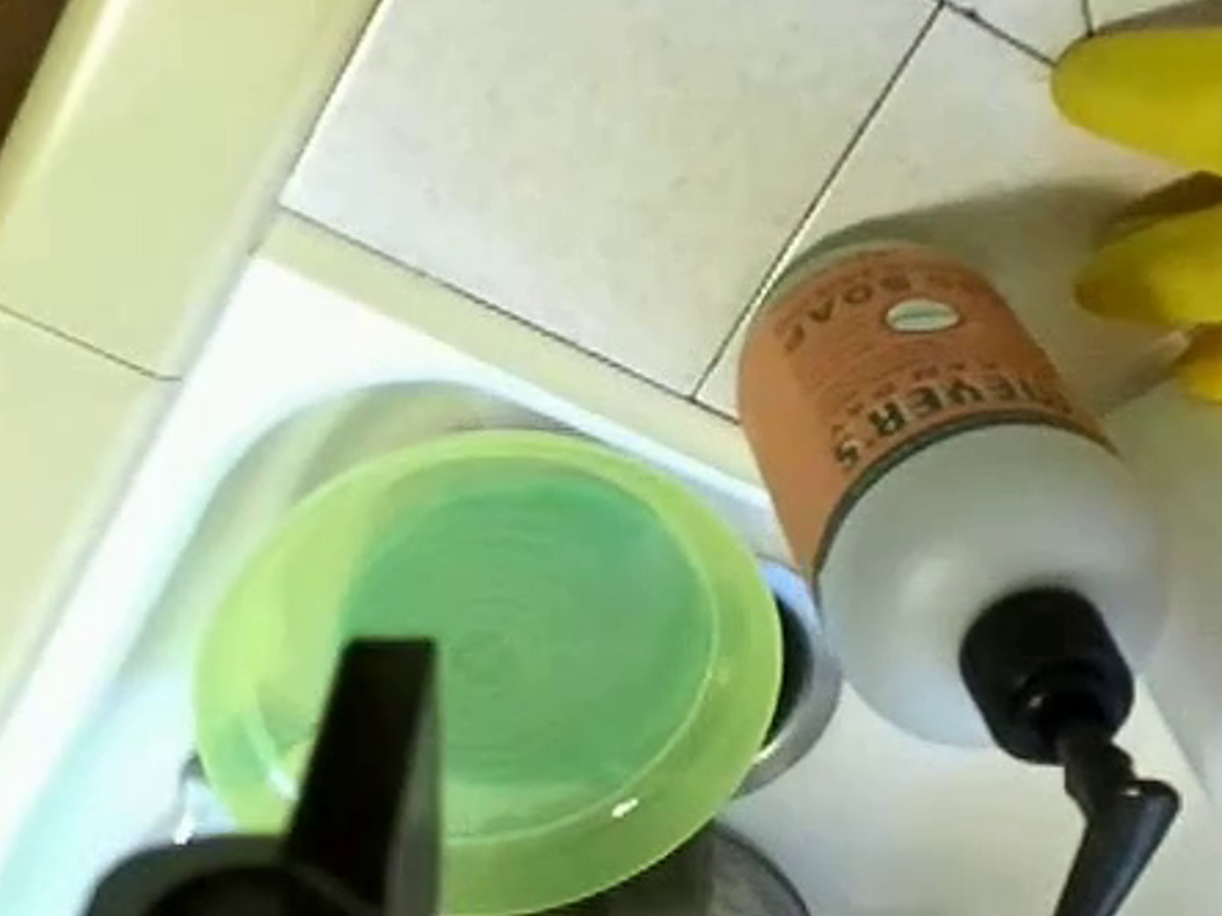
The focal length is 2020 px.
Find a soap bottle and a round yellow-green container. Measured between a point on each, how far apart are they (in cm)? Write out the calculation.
Soap bottle: pixel (966, 520), depth ~ 36.4 cm
Round yellow-green container: pixel (511, 547), depth ~ 62.7 cm
Gap in the image plane ~ 9.3 cm
Depth gap = 62.7 - 36.4 = 26.3 cm
Total distance = sqrt(gap in the image plane**2 + depth gap**2) = sqrt(9.3**2 + 26.3**2) = 27.9 cm
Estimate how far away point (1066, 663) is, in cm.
34.9
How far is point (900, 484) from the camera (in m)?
0.372
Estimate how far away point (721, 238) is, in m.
0.457
